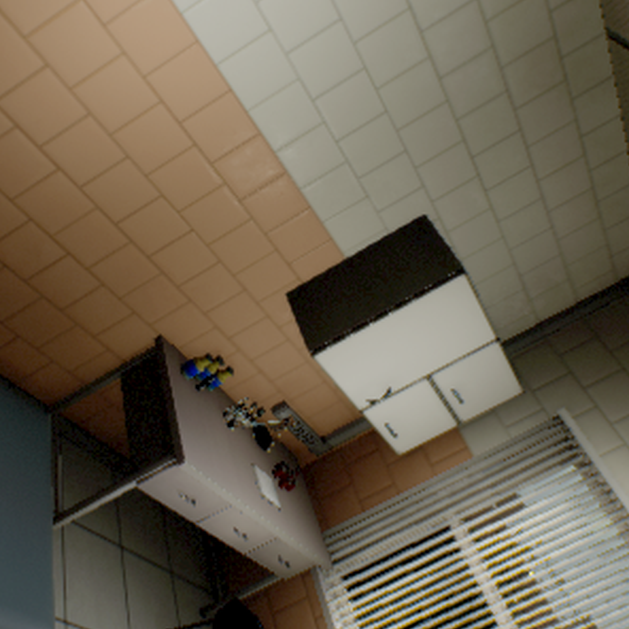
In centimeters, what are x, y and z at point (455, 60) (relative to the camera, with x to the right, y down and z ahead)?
(58, -107, 282)

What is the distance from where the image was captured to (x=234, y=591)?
14.0 ft

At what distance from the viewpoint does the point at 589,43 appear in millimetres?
2977

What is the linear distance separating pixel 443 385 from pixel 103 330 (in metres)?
1.79

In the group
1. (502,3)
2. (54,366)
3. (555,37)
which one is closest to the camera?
(502,3)

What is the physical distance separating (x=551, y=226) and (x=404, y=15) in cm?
163

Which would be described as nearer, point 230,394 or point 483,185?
point 483,185

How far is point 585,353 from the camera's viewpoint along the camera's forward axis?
14.5 feet

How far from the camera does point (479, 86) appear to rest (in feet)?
9.69

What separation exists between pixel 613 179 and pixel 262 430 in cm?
231

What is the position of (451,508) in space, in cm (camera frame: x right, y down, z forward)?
(74, 106, 419)

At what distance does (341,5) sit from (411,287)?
1314 mm

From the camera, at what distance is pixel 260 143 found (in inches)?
110

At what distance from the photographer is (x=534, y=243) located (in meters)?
3.84

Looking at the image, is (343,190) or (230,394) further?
(230,394)

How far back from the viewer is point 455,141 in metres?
3.14

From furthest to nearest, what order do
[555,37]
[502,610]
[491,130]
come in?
[502,610] → [491,130] → [555,37]

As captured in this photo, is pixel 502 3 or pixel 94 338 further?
pixel 94 338

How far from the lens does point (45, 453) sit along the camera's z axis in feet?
7.44

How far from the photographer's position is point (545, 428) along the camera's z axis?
4.25 meters

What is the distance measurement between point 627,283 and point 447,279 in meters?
1.68

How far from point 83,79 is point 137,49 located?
0.23 meters

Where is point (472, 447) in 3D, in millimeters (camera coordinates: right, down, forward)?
(914, 759, 4399)
